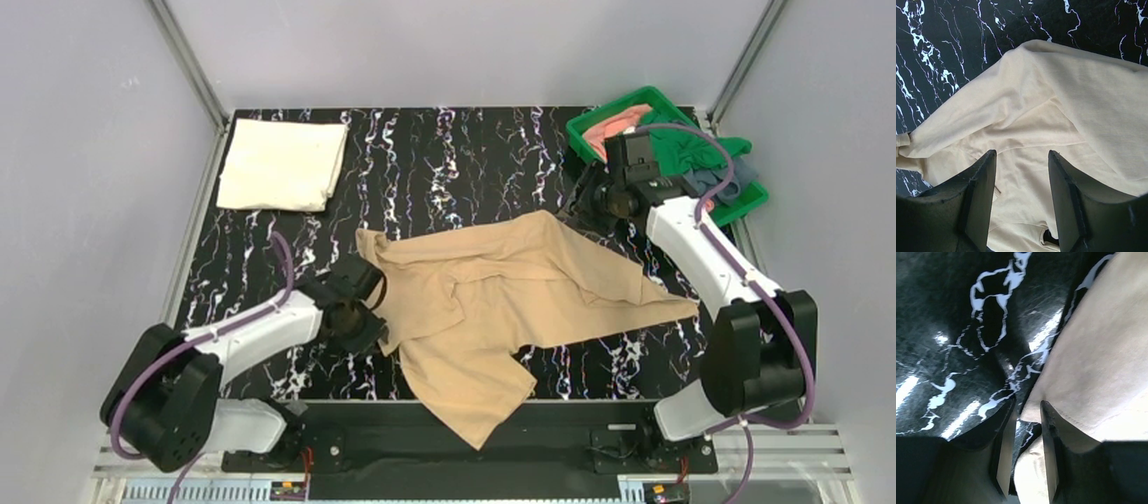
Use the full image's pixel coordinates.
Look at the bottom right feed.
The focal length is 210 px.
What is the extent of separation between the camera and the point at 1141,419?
20.7 centimetres

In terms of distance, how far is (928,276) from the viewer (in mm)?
89

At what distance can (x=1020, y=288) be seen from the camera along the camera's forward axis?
100mm

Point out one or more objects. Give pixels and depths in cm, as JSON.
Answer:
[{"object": "tan t-shirt", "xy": [1134, 346], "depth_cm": 11.8}]

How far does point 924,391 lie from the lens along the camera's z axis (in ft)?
0.417

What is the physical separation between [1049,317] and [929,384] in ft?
0.265

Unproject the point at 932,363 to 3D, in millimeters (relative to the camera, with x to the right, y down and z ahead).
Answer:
(-50, -8, 116)

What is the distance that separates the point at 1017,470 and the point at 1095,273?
19.1cm

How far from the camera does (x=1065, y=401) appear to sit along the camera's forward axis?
14.7cm

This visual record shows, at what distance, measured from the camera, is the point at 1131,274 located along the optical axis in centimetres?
9.7

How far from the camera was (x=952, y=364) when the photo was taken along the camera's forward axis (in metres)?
0.120

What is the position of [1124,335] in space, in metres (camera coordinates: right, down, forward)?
(0.059, -0.025, 0.115)

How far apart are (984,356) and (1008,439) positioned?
0.050 metres

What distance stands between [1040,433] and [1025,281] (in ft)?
0.430

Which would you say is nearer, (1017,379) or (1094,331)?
(1094,331)

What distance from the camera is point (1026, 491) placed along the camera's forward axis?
25.7 centimetres

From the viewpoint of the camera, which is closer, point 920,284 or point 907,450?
point 907,450

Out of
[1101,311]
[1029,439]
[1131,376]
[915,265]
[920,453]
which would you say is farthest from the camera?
[1029,439]
